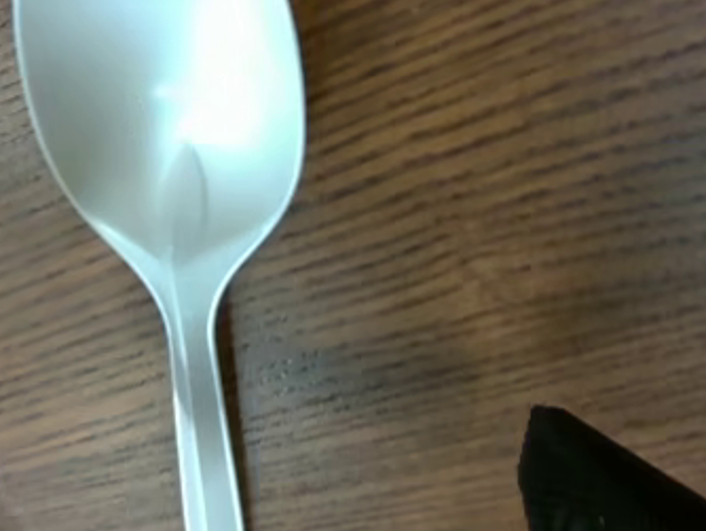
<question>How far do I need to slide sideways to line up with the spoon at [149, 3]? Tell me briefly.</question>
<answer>1.3 cm to the left.</answer>
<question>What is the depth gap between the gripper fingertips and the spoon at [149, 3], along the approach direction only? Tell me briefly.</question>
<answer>1.4 cm from the fingertips.</answer>
